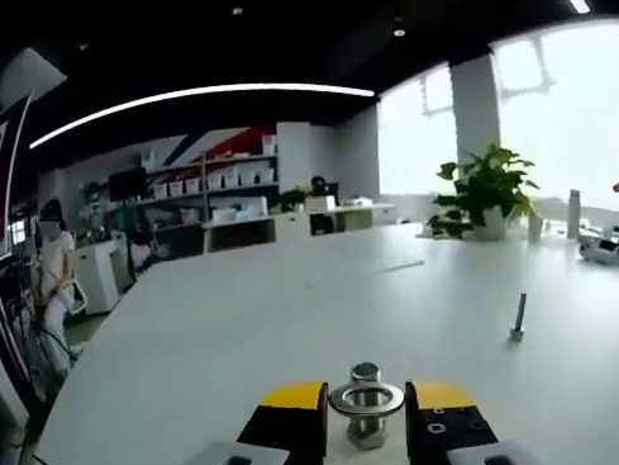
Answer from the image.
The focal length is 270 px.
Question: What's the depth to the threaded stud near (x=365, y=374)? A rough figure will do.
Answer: 14 centimeters.

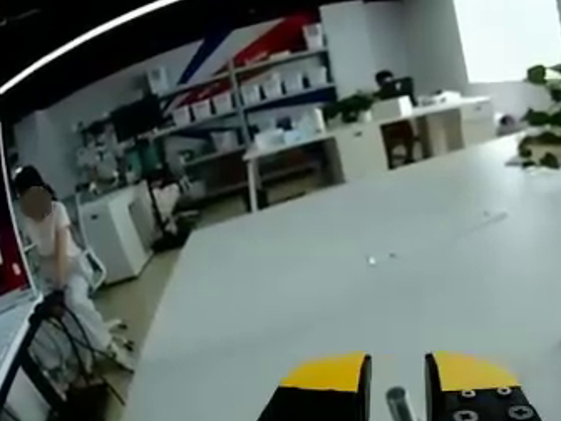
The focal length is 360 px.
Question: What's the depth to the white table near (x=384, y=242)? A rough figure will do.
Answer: 66 centimeters.

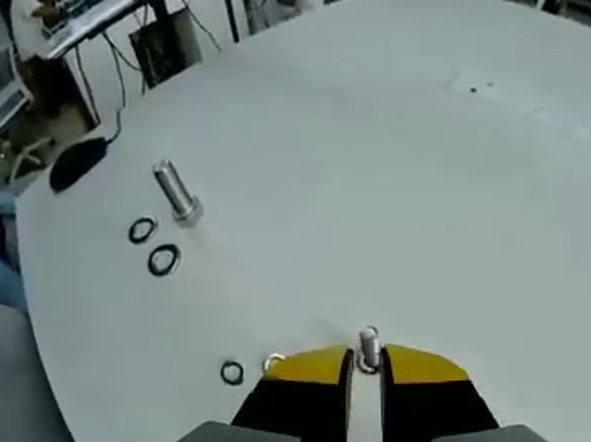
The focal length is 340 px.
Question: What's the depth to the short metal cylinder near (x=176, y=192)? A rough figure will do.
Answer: 29 centimeters.

